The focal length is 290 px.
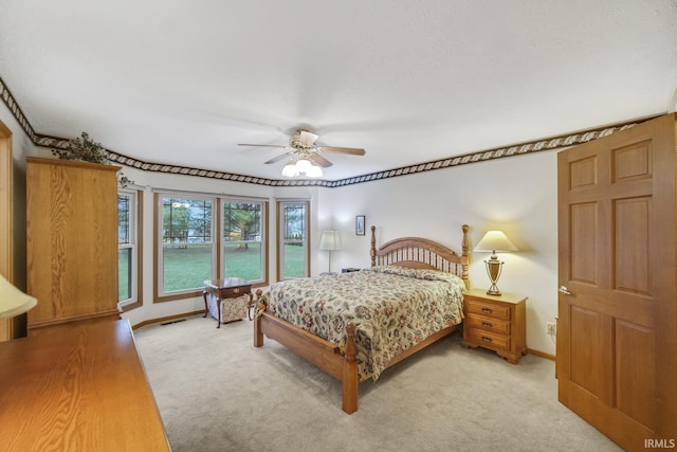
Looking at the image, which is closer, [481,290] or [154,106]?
[154,106]

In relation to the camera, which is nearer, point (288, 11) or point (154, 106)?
point (288, 11)

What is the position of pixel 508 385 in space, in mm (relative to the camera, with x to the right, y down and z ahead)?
(1600, 1506, 2730)

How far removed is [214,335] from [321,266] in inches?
96.4

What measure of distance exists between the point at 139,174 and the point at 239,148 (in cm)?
177

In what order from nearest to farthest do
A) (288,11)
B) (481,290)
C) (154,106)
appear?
(288,11), (154,106), (481,290)

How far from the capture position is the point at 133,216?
13.9ft

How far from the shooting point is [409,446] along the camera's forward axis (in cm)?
199

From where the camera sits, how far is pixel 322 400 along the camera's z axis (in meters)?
2.51

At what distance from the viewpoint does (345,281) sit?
12.4 feet

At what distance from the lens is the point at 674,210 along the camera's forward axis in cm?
166

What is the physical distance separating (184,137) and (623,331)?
413 centimetres

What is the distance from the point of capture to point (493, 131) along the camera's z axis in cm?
302

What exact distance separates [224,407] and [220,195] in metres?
3.55

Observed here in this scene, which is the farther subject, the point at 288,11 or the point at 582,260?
the point at 582,260

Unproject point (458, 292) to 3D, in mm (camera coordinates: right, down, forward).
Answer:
(1485, 824, 3582)

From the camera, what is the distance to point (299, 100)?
2254mm

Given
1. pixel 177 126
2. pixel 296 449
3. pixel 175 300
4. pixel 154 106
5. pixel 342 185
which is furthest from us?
pixel 342 185

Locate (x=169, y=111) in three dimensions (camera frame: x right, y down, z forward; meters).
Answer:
(-1.44, -0.97, 2.47)

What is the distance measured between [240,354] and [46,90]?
9.70 feet

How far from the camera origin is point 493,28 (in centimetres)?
148

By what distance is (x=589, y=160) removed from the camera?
2191 millimetres

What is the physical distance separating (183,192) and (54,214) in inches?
101
